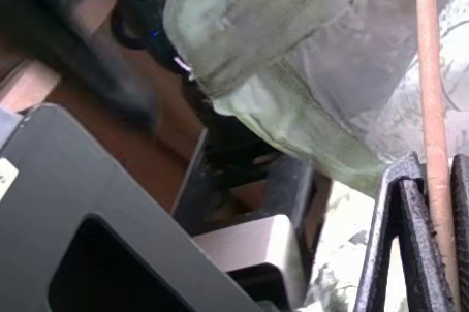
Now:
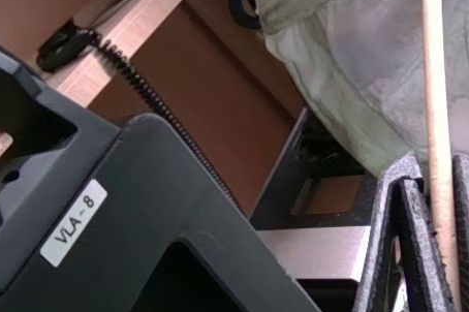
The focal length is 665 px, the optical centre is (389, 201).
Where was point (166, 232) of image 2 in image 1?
[79, 208]
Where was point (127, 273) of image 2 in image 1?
[46, 242]
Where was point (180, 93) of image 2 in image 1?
hidden
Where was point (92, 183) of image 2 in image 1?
[2, 161]
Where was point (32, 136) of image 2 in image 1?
out of view
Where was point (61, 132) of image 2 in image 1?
out of view
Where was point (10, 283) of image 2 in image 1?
out of view
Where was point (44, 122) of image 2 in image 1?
out of view
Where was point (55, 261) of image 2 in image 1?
out of view
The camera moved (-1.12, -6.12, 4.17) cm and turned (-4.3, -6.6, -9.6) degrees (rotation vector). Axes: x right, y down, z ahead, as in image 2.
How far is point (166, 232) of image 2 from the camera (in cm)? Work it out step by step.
Match in image 1: (79, 208)
Lens distortion: small
Corrected for the turn = (79, 208) rotated by (4.3, 6.6, 9.6) degrees = (173, 115)
Shift in y = 115 − 232 = -117 px
Pixels from centre = 115 − 201 = -86 px
Depth = (focal length × move down − pixels from centre × move ahead) ÷ shift = (665 × (-6.12) − (-86) × 4.17) ÷ (-117) = (-4069.8 − (-358.62)) ÷ (-117) = -3711.18 ÷ (-117) = 31.7 cm
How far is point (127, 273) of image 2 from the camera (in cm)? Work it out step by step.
Match in image 1: (46, 242)
Lens distortion: small
Corrected for the turn = (46, 242) rotated by (4.3, 6.6, 9.6) degrees = (139, 143)
Shift in y = 143 − 273 = -130 px
Pixels from centre = 143 − 201 = -58 px
Depth = (focal length × move down − pixels from centre × move ahead) ÷ shift = (665 × (-6.12) − (-58) × 4.17) ÷ (-130) = (-4069.8 − (-241.86)) ÷ (-130) = -3827.94 ÷ (-130) = 29.4 cm
